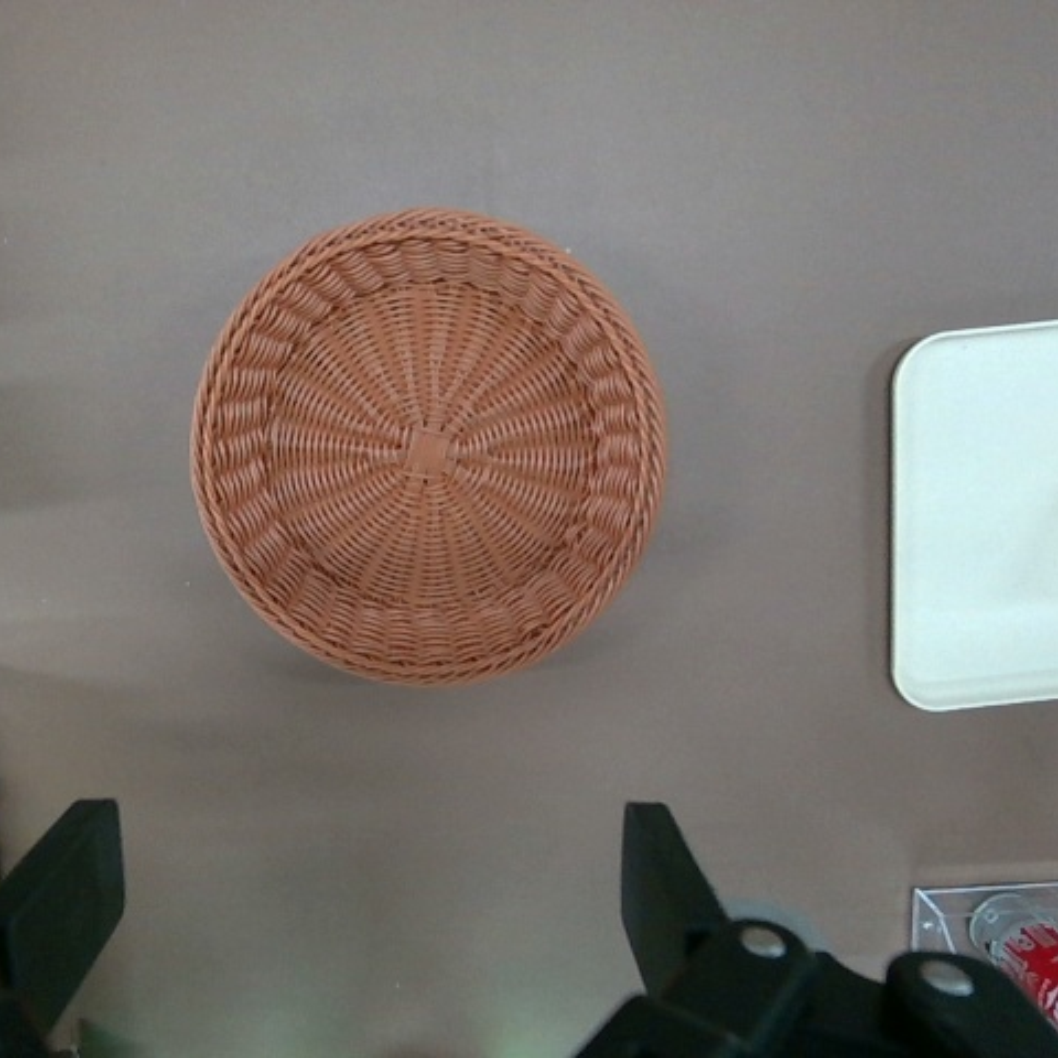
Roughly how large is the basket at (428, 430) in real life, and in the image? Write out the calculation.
True size ≈ 29.2 cm
Opposite edges: (262, 615), (596, 281)
Size in pixels = √((596 − 262)² + (615 − 281)²) = 472 px
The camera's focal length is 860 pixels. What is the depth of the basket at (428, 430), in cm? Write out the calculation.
Depth = focal length × true size ÷ size in pixels = 860 × 29.2 ÷ 472 = 53.2 cm
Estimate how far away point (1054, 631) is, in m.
0.60
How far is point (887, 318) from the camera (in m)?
0.56
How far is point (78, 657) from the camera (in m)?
0.61
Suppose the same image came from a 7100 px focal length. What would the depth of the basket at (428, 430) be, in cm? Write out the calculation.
Depth = focal length × true size ÷ size in pixels = 7100 × 29.2 ÷ 472 = 439.2 cm
